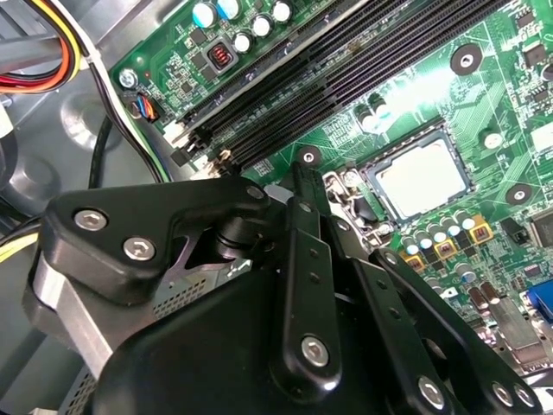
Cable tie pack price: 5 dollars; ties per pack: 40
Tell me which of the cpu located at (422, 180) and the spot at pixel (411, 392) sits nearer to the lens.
The spot at pixel (411, 392)
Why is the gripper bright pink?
The gripper isn't pink; it is mostly black.
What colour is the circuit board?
The circuit board is green.
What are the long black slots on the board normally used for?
They are normally used for holding memory modules.
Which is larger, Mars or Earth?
Earth is larger.
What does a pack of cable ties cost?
A pack of cable ties costs 5 dollars.
